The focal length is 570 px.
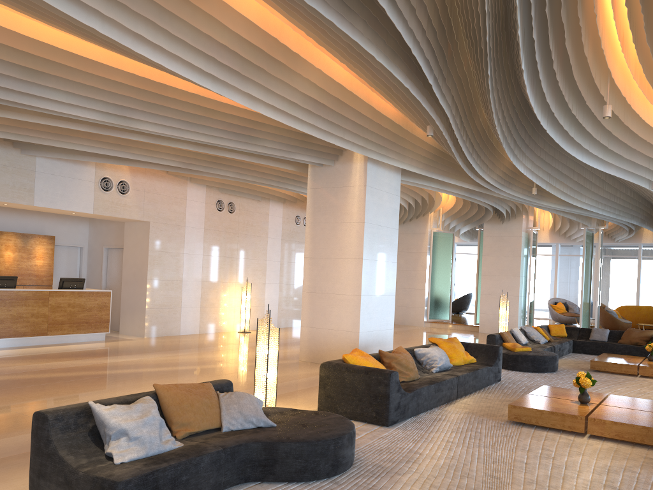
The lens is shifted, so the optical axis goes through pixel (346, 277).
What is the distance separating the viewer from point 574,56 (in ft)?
19.1

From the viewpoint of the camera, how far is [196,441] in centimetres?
403

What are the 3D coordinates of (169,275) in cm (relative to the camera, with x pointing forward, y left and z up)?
(1316, 411, 4)

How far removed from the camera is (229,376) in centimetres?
839

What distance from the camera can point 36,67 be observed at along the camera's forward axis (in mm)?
6498

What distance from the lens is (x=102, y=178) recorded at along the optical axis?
11616mm

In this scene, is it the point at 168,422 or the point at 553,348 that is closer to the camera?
the point at 168,422

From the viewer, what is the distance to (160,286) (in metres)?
13.0

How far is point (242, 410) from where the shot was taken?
4425mm

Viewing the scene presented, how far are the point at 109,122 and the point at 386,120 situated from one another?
393 cm

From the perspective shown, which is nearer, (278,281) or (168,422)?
(168,422)

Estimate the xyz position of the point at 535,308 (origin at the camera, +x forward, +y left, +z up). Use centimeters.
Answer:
(2492, -834, -136)

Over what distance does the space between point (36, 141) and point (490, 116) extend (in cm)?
721

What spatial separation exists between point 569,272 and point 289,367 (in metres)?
18.1

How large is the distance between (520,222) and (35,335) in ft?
44.8

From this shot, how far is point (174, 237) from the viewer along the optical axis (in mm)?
13245

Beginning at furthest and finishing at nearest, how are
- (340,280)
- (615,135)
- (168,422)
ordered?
(340,280) → (615,135) → (168,422)

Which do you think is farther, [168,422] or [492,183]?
[492,183]

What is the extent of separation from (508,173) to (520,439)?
6.90 metres

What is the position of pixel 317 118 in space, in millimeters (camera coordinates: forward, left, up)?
(7731, 386, 2168)

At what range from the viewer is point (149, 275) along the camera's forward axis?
41.7 ft

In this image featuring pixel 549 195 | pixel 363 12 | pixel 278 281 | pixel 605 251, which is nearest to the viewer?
pixel 363 12

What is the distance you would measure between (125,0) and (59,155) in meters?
6.79
